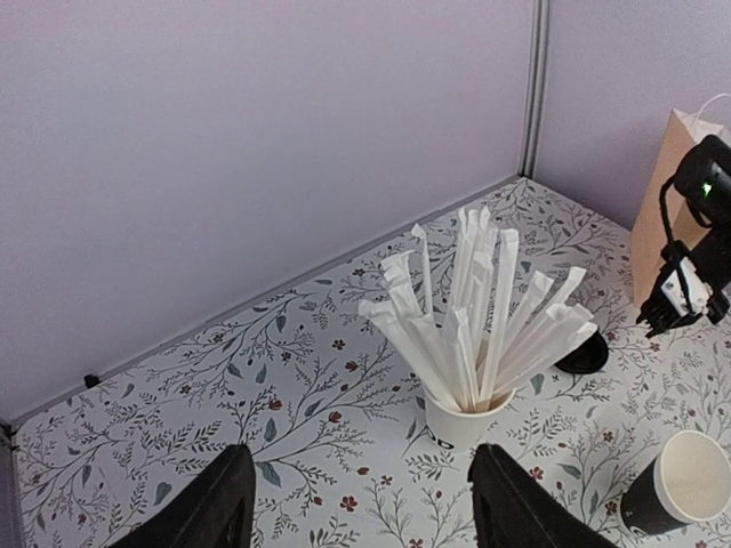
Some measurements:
What's nearer the camera in this picture, point (233, 16) or point (577, 235)?
Answer: Point (233, 16)
What's nearer the camera in this picture, point (225, 196) or point (423, 154)?
Answer: Point (225, 196)
What's nearer the camera in this picture, point (123, 394) or point (50, 168)?
Answer: Point (50, 168)
Depth estimate for point (202, 343), please.
Answer: Roughly 51.6 cm
Quick check: how far is point (225, 196) from point (50, 168)?
Answer: Roughly 23.3 cm
